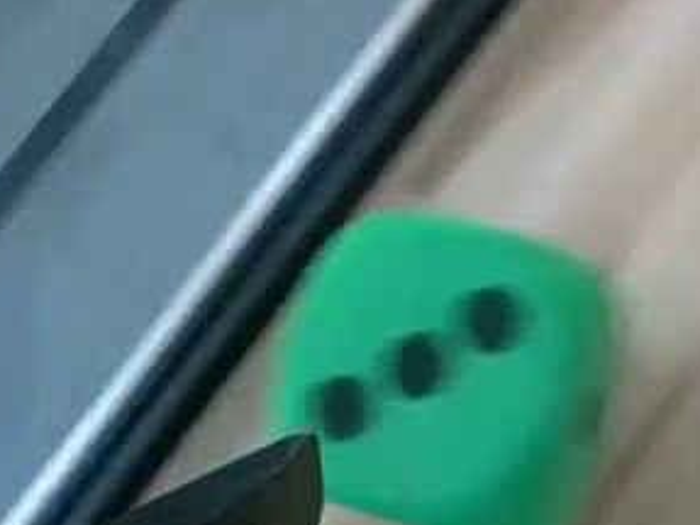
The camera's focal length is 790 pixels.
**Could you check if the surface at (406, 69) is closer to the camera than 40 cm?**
yes

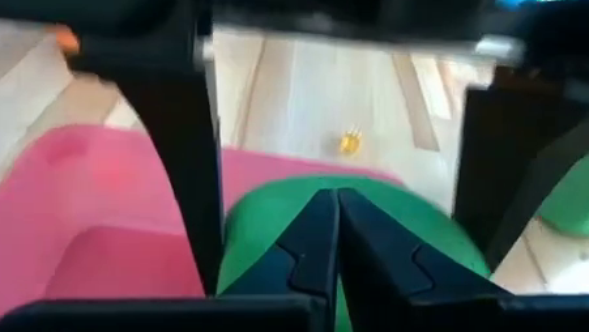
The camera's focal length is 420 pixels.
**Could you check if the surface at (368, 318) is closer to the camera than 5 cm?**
no

